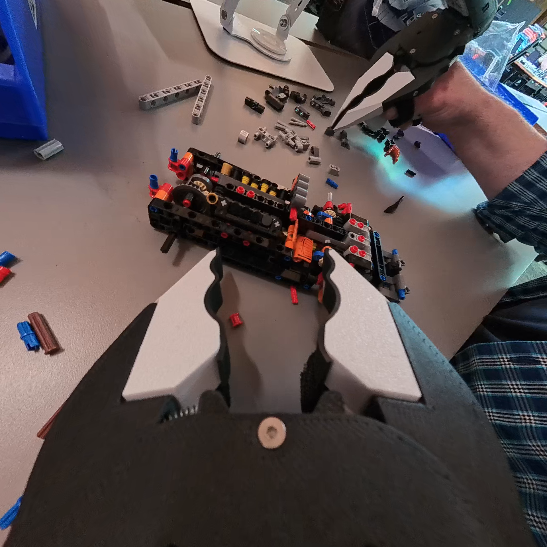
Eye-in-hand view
### Camera distance of the spot at (63,204)?
roughly 15.2 centimetres

### So how far away from us is the blue bin at (17,74) in this picture?
roughly 11.9 centimetres

### Roughly how far is the spot at (340,268) from the spot at (310,335) in the actual scene?
roughly 8.4 centimetres

### am i right that the spot at (286,445) is further from camera than the small red pin at (235,319)
no

### Camera-to-long black lego chassis at (266,228) range?
roughly 16.7 centimetres

